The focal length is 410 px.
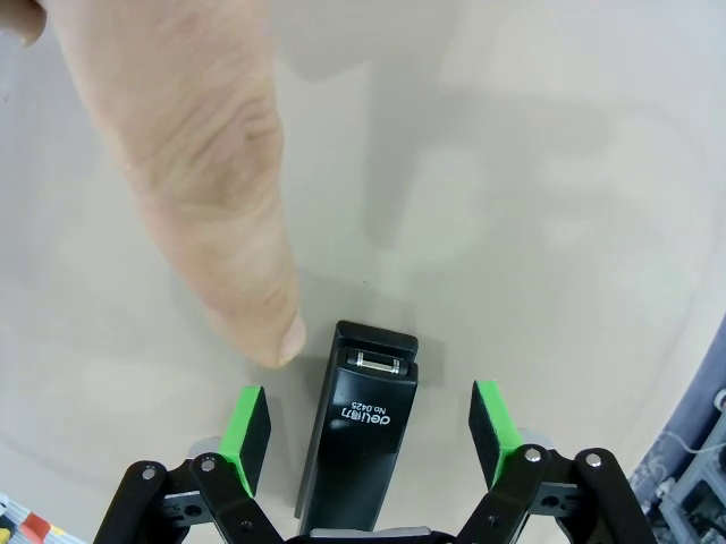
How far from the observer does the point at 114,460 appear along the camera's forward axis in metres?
0.20

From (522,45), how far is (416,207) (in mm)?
72

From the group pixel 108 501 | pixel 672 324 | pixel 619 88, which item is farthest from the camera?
pixel 108 501

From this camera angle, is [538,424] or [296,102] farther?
[538,424]

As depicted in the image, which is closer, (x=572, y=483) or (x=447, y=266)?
(x=572, y=483)

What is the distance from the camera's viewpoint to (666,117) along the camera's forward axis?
128 millimetres

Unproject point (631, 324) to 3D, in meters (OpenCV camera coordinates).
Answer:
(0.121, 0.020, 0.159)

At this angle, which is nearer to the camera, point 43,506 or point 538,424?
point 538,424

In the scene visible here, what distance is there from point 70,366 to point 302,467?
0.13 metres

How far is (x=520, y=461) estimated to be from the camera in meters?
0.10

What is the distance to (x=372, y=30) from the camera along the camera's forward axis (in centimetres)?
12.4

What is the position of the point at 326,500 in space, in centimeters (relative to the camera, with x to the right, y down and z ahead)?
(-1.4, 8.4, 14.1)

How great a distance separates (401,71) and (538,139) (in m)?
0.06

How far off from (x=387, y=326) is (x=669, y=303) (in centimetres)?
13.4

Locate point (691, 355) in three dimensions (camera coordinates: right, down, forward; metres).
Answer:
(0.171, 0.039, 0.164)

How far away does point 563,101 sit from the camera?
13.0 cm

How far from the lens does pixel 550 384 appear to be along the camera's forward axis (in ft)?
0.55

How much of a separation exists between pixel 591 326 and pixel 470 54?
12.1cm

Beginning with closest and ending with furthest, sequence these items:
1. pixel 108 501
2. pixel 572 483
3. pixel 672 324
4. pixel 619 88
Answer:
pixel 572 483 < pixel 619 88 < pixel 672 324 < pixel 108 501

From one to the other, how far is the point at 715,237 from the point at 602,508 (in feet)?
0.49

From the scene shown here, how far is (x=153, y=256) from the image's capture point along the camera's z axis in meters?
0.15

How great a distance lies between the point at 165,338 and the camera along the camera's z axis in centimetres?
16.5

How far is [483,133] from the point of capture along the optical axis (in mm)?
135
